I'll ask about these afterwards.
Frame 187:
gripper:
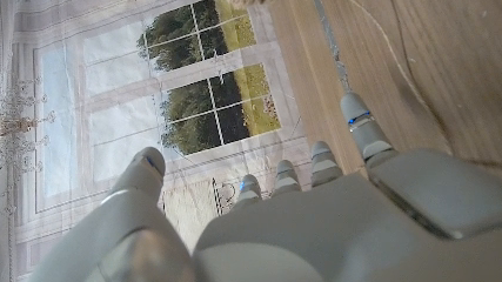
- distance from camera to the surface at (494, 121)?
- Roughly 0.136 meters.
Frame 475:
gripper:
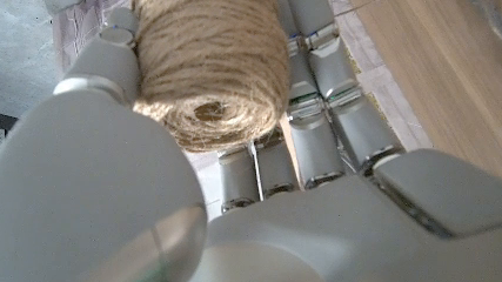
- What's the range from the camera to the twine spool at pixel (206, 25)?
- Roughly 0.085 meters.
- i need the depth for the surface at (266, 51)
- Roughly 0.090 meters.
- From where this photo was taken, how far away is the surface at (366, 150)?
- Roughly 0.097 meters.
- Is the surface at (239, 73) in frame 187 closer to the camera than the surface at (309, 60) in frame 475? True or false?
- False.
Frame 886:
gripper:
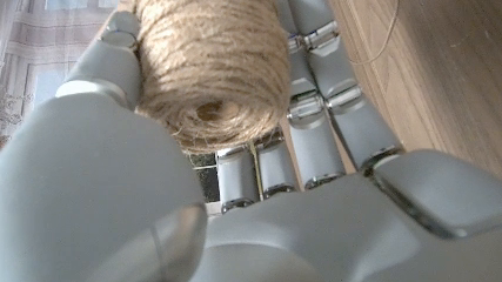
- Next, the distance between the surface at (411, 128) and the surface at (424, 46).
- Roughly 0.078 meters.
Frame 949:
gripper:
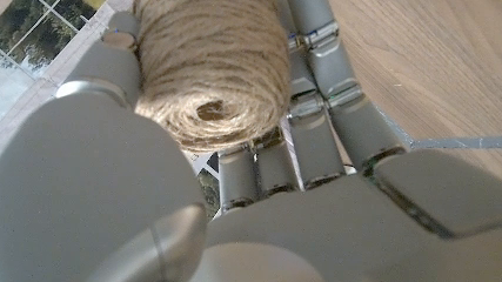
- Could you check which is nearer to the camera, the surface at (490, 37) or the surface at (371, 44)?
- The surface at (490, 37).
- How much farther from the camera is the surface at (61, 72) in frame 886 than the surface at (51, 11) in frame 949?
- 0.080 meters.
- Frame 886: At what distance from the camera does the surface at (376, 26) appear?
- Roughly 0.333 meters.
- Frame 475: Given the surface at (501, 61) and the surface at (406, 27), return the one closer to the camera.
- The surface at (501, 61).
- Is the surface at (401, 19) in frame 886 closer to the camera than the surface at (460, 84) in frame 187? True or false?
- False.
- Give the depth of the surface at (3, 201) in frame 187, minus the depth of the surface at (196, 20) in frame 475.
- 0.437 meters.
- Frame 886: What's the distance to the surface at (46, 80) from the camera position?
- Roughly 0.580 meters.
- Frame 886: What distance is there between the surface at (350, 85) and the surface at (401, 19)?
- Roughly 0.249 meters.
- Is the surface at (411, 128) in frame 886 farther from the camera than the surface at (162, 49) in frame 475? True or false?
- True.
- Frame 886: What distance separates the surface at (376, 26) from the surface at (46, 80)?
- Roughly 0.692 meters.
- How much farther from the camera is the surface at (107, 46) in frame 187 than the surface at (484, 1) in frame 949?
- 0.404 meters.
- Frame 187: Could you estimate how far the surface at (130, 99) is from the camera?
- Roughly 0.574 meters.
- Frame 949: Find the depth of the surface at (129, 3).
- Roughly 0.556 meters.
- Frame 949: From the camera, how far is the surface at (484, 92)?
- Roughly 0.268 meters.
